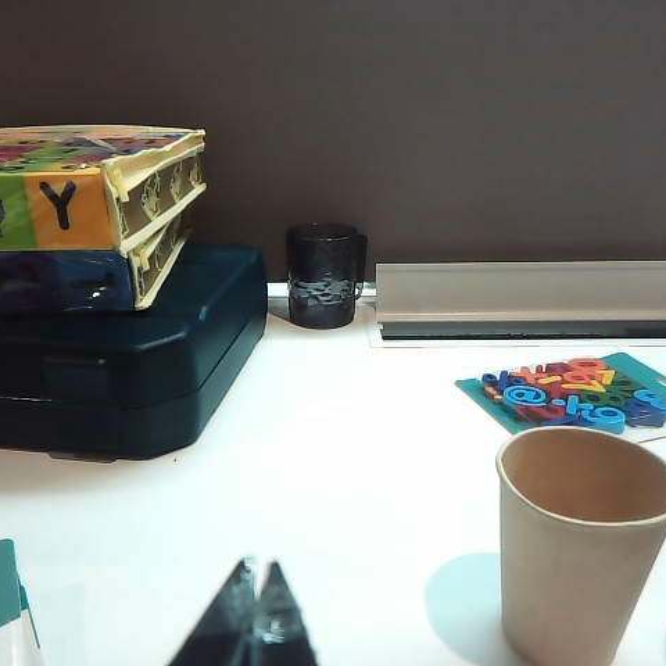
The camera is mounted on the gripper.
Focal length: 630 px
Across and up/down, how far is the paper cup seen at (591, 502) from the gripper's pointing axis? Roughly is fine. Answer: 14 cm to the right and 14 cm down
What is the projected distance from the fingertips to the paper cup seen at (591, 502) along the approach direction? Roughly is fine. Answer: ~17 cm
